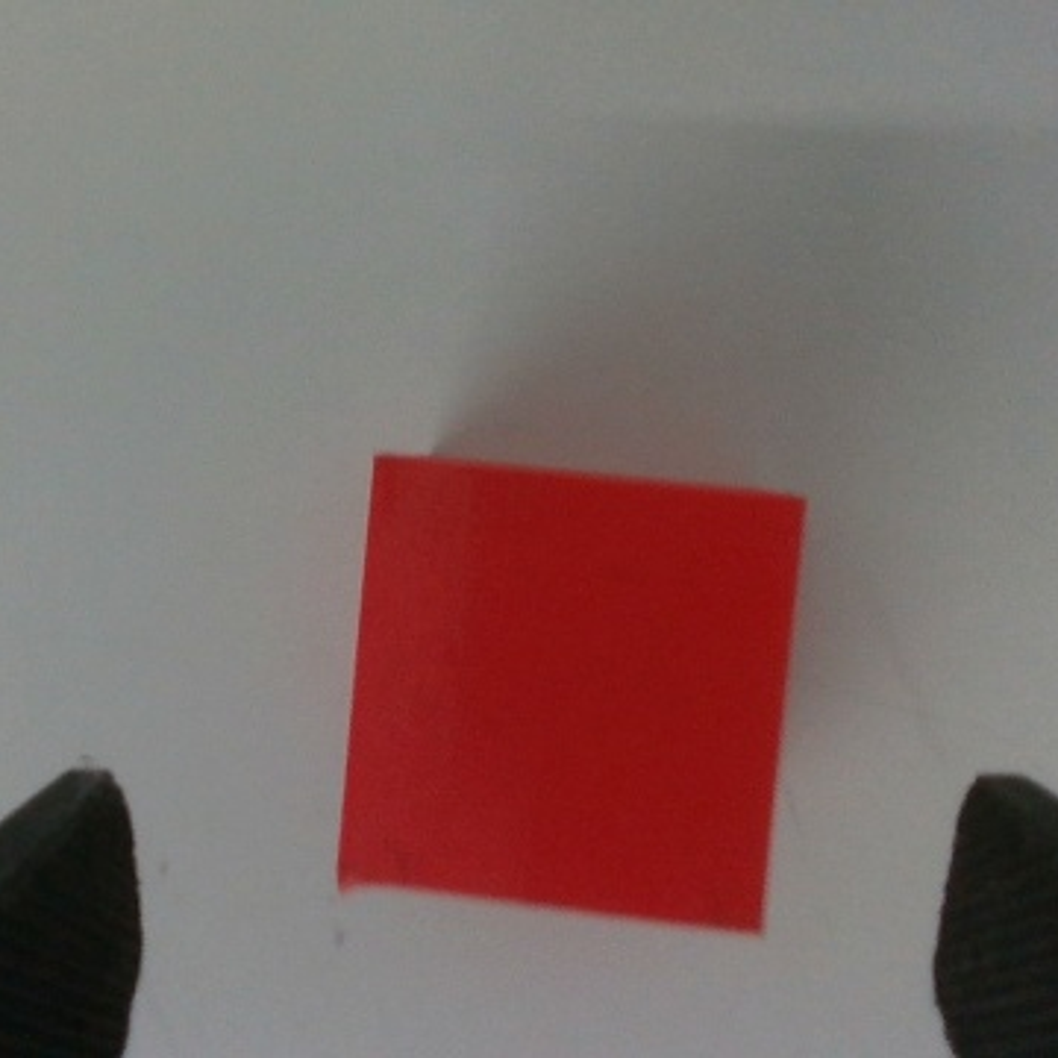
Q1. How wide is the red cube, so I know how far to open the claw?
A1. 2.0 inches.

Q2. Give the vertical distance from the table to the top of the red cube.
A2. 1.6 inches.

